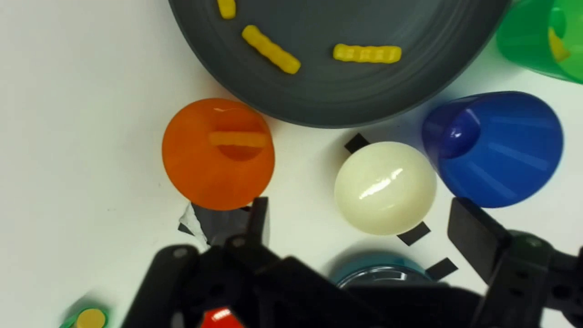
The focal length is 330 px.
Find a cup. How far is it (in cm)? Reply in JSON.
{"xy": [493, 132], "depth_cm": 28.6}
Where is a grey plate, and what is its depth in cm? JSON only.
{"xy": [340, 94], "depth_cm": 28.1}
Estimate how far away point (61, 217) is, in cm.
33.3
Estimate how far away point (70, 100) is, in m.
0.300
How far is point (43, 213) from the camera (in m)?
0.333
